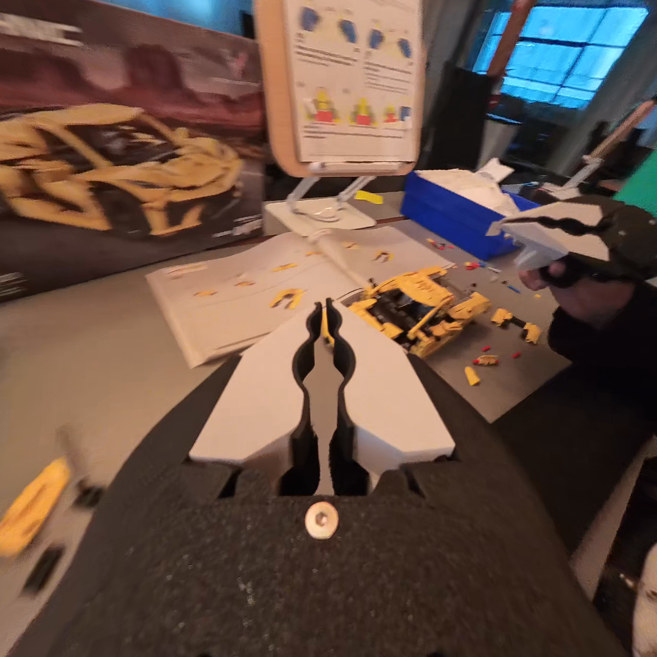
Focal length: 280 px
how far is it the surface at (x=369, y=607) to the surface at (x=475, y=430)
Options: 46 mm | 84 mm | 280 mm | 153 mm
46 mm

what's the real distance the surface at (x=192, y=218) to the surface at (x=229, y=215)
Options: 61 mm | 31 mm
61 mm

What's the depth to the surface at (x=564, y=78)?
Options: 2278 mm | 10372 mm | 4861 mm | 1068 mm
4861 mm

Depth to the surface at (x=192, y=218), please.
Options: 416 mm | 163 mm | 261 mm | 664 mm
416 mm

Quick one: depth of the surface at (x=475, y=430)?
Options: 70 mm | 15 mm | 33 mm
70 mm

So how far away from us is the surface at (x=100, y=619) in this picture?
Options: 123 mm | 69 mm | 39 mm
39 mm

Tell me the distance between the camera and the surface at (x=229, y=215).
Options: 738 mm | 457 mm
457 mm

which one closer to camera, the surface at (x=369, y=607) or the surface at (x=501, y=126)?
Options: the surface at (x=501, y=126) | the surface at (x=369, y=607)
the surface at (x=369, y=607)

